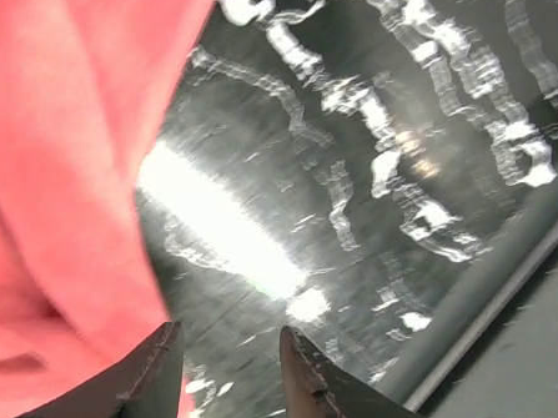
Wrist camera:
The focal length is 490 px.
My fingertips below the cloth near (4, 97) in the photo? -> yes
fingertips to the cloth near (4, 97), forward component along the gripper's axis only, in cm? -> 8 cm
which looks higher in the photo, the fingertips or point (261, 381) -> the fingertips
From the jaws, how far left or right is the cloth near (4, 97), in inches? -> 3 in left
